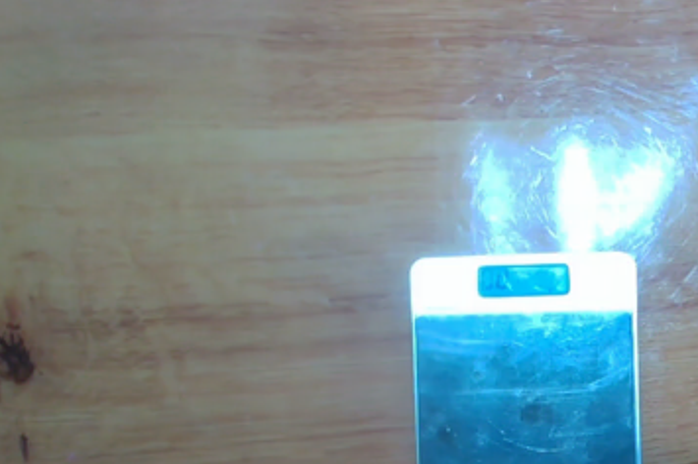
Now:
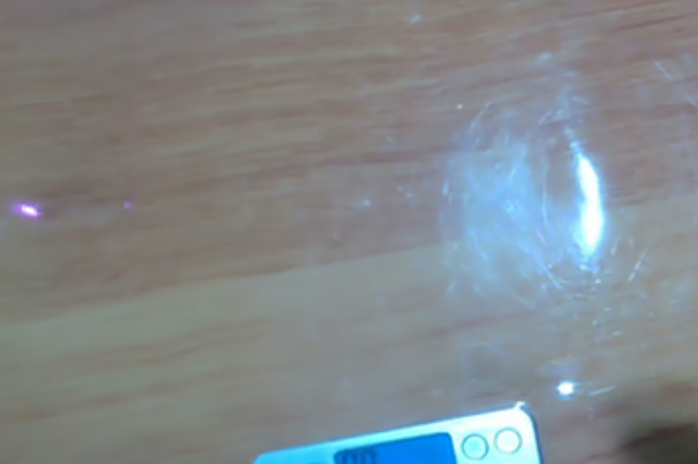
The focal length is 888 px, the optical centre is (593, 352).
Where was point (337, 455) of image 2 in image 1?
[479, 268]
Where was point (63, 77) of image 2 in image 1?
out of view
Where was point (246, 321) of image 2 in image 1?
[420, 155]
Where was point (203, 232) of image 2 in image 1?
[397, 80]
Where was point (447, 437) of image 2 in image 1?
[566, 268]
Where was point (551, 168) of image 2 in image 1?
[680, 68]
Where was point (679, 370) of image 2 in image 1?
out of view
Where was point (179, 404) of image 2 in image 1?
[358, 212]
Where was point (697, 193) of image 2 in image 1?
out of view
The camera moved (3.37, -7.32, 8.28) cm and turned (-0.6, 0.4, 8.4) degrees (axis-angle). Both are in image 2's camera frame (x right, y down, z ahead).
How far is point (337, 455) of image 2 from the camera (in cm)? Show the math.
In image 1: (479, 268)
Lens distortion: small
With the camera's turn undone = (479, 268) rotated by (0.6, -0.4, -8.4) degrees = (461, 277)
Parallax in y = 277 - 455 = -178 px
Pixels from centre = 277 - 352 = -75 px
Depth = (focal length · move down - pixels from centre · move ahead) / parallax = (888 · (-7.32) - (-75) · 8.28) / (-178) = (-6500.16 - (-621)) / (-178) = -5879.16 / (-178) = 33.0 cm
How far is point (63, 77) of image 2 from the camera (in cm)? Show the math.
In image 1: out of view, so can't triangulate
Depth ≈ 33.4 cm
